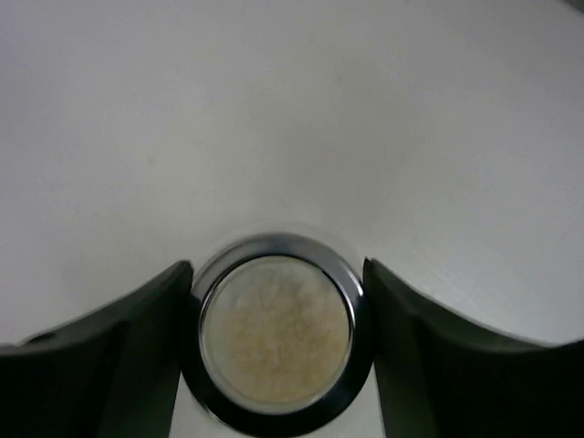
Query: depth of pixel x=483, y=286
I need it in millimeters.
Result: roughly 223 mm
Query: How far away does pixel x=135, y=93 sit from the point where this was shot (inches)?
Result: roughly 10.5 in
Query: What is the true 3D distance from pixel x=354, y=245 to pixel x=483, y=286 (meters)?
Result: roughly 0.083 m
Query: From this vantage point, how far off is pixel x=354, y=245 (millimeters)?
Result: roughly 233 mm
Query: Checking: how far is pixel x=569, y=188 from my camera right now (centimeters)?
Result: roughly 23.2 cm
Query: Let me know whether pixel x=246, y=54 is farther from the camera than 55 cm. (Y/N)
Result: N
